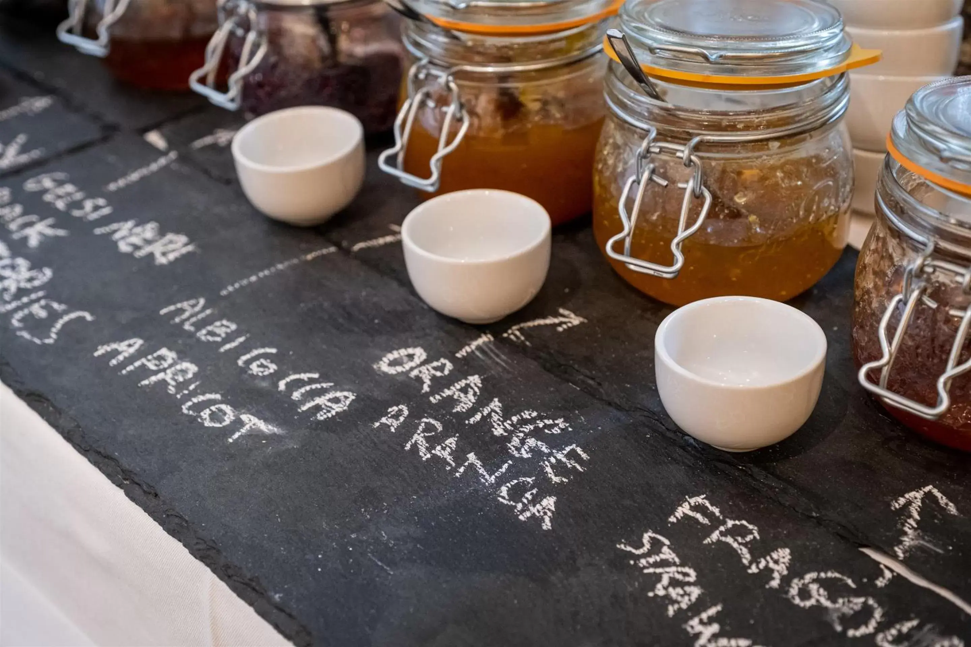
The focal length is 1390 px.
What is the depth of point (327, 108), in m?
0.711
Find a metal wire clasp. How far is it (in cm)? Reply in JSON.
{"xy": [685, 207], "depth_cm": 55.1}
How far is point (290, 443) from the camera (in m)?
0.556
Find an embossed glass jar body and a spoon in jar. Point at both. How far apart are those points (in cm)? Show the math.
Embossed glass jar body: at (741, 180), depth ≈ 56.7 cm
Spoon in jar: at (631, 62), depth ≈ 55.7 cm
Difference across the image ≈ 6.5 cm
Depth difference = 56.7 − 55.7 = 1.0 cm
Total distance = √(difference across the image² + depth difference²) = √(6.5² + 1.0²) = 6.6 cm
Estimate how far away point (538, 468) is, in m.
0.537
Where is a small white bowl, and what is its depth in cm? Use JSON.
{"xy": [740, 371], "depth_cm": 55.8}
